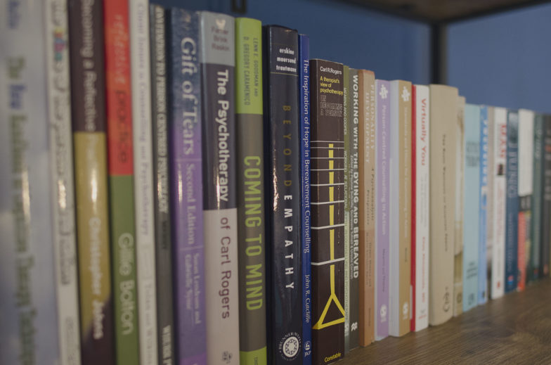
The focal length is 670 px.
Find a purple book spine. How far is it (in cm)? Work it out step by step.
Position in the image: (383, 207)
Edge pixels: (381, 80), (381, 337)
Size in the image = 337 - 80 = 257 px
Physical size ≈ 21.7 cm
Depth = focal length · physical size / size in the image = 670 · 21.7 / 257 = 56.6 cm
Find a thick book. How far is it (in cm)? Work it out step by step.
Position in the image: (354, 205)
Edge pixels: (352, 68), (354, 344)
Size in the image = √((354 - 352)² + (344 - 68)²) = 276 px
Physical size ≈ 22.4 cm
Depth = focal length · physical size / size in the image = 670 · 22.4 / 276 = 54.4 cm
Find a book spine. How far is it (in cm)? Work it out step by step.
Position in the image: (346, 209)
Edge pixels: (344, 65), (346, 352)
Size in the image = √((346 - 344)² + (352 - 65)²) = 287 px
Physical size ≈ 22.9 cm
Depth = focal length · physical size / size in the image = 670 · 22.9 / 287 = 53.5 cm
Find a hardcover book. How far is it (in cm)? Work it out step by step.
Position in the image: (366, 202)
Edge pixels: (366, 344), (368, 72)
Size in the image = √((368 - 366)² + (344 - 72)²) = 272 px
Physical size ≈ 22.4 cm
Depth = focal length · physical size / size in the image = 670 · 22.4 / 272 = 55.2 cm
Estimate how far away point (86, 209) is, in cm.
41.8
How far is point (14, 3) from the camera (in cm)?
39.9
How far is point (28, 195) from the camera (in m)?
0.404
